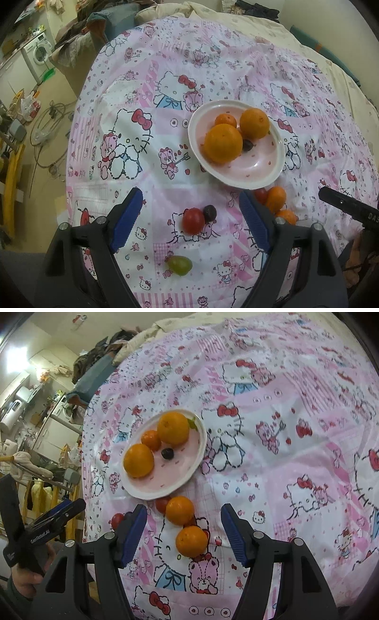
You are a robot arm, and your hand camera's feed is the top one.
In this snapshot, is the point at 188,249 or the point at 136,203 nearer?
the point at 136,203

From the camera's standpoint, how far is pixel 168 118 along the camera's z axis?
26.7 cm

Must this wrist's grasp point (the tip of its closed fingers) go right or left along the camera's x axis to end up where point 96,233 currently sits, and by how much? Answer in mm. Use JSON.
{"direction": "left", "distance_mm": 50}

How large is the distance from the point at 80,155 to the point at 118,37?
1.110 ft

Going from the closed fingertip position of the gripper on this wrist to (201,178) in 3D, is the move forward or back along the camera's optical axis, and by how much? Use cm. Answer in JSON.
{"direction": "forward", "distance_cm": 10.1}

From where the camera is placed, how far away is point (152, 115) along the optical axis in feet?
0.859

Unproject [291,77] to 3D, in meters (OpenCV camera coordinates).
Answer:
(0.368, -0.271, 0.386)

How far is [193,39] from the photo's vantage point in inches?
15.85

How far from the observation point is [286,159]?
0.851ft

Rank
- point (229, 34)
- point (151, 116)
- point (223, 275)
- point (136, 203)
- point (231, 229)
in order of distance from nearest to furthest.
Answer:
point (136, 203) → point (223, 275) → point (231, 229) → point (151, 116) → point (229, 34)

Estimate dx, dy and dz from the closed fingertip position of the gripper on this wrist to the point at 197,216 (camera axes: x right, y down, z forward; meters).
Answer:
(0.010, 0.051, 0.053)

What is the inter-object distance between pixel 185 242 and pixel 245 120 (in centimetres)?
23.4

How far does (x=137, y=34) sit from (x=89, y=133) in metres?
0.341

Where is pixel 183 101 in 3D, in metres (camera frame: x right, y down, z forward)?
(-0.015, -0.105, 0.295)

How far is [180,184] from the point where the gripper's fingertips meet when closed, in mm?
92

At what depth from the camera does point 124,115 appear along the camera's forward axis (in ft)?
0.808

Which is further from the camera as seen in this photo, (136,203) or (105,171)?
(105,171)

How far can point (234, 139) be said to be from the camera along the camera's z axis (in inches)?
8.57

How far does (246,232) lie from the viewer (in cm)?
19.5

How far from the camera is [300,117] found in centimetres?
32.1

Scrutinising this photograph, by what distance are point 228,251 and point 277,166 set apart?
0.172 metres

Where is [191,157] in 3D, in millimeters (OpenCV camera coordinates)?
(1, 9, 243)

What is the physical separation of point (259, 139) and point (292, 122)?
0.429 ft

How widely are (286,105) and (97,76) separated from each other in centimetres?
52.0

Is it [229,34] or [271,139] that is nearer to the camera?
[271,139]

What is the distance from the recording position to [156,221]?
0.600 ft

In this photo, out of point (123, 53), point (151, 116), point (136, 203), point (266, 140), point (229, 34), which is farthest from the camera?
point (229, 34)
